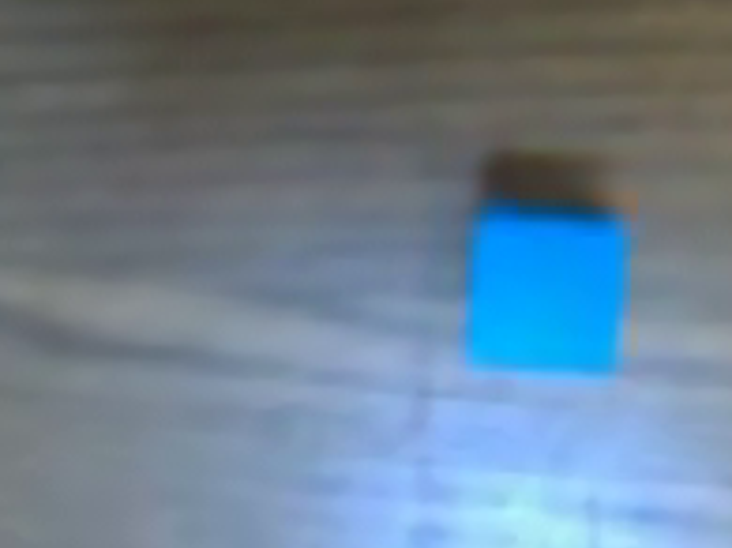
Prompt: The loose blue cube at (546, 290) is how far from the spot at pixel (640, 35), in cm? Round it.
Response: 5 centimetres

Prompt: From the camera, how far is the loose blue cube at (546, 290), in cm? Round it.
Response: 22 centimetres

Prompt: From the viewpoint of this shot, is the spot at pixel (279, 223) under 35 centimetres away? (yes/no)
Response: Yes

Prompt: Guess how far the spot at pixel (140, 13) is from the lens. Use cm. Round it.
Response: 24 centimetres

Prompt: In three-dimensional space, how far apart are the spot at pixel (407, 125) and the spot at pixel (279, 223), in cm? Round it.
Response: 3 centimetres

Prompt: What's the camera's distance to the spot at pixel (343, 407), in cm? Round it.
Response: 25 centimetres

